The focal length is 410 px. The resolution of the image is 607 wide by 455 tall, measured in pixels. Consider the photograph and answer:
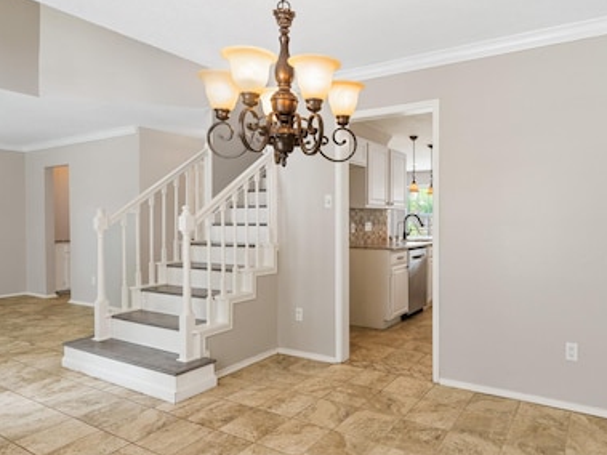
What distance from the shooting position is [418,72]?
3064 millimetres

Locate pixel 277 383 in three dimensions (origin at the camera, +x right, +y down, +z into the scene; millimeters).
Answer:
(-154, 1171, 3202)

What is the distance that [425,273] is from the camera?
531cm

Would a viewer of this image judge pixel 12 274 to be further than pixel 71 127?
Yes

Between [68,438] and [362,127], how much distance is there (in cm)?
387

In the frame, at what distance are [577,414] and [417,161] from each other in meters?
5.89

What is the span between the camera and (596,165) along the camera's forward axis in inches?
89.8

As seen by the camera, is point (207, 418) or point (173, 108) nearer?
point (207, 418)

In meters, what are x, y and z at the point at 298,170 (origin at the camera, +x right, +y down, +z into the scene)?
(0.00, -0.52, 3.81)

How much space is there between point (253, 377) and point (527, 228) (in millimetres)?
2343

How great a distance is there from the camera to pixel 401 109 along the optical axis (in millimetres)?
3172

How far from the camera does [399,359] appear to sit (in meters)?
3.57

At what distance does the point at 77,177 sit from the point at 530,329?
633 centimetres

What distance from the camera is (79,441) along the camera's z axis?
2583 mm

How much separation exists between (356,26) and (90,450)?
2906 mm

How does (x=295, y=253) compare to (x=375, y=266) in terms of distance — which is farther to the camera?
(x=375, y=266)

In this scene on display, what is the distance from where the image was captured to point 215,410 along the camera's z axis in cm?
283

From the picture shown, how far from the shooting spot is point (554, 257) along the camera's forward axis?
245 cm

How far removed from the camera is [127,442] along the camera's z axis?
8.26 feet

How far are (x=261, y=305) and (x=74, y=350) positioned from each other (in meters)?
1.48

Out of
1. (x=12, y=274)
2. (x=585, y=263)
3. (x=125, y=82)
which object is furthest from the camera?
(x=12, y=274)

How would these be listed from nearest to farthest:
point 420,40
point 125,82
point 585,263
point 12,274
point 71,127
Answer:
point 585,263
point 420,40
point 125,82
point 71,127
point 12,274

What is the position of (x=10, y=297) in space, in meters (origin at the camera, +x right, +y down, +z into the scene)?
(-4.37, 1.07, 7.38)
